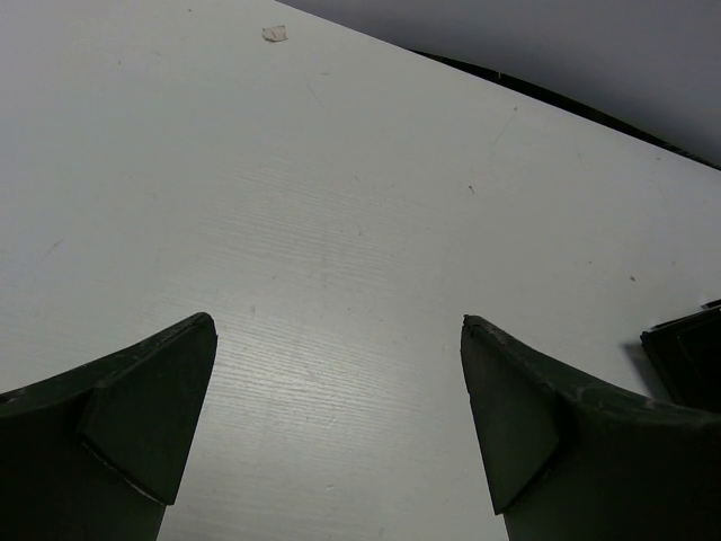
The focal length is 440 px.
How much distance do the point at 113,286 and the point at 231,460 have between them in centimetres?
15.5

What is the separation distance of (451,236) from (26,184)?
363mm

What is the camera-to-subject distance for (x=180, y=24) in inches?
17.33

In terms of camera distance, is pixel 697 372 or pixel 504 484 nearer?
pixel 504 484

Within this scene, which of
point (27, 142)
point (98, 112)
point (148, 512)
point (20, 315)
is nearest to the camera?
point (148, 512)

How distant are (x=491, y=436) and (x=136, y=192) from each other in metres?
0.345

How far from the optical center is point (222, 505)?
296 mm

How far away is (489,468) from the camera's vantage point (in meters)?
0.118

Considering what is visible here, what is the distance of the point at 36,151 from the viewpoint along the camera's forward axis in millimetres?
352

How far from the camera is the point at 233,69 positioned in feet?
1.432

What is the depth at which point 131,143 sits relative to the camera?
377 mm

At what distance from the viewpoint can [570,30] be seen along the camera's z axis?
50.7 cm

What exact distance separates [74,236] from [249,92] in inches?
8.22

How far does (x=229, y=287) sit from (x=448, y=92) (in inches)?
13.44

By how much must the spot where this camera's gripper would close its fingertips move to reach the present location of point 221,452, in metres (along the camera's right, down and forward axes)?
(-0.086, 0.108, 0.158)

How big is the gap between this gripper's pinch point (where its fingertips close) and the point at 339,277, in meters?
0.234

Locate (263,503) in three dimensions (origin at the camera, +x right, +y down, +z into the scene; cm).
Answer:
(-6.1, 15.8, 30.3)

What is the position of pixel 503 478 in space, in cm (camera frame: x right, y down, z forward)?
(3.7, 5.0, 10.7)

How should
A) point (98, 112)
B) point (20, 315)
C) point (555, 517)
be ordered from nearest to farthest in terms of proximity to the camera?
point (555, 517), point (20, 315), point (98, 112)

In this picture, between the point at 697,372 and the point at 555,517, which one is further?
the point at 697,372

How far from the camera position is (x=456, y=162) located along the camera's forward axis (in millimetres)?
470

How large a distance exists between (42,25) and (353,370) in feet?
1.364

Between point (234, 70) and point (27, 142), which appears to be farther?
point (234, 70)

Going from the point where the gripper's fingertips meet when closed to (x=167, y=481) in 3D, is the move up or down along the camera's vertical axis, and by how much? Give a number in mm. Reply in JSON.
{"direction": "down", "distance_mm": 36}

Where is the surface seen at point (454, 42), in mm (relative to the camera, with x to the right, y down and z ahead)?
(126, -286, 540)

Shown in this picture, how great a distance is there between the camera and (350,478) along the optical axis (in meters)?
0.324

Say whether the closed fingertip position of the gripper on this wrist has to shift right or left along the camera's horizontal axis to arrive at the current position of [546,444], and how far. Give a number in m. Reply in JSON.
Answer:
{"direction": "right", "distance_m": 0.042}
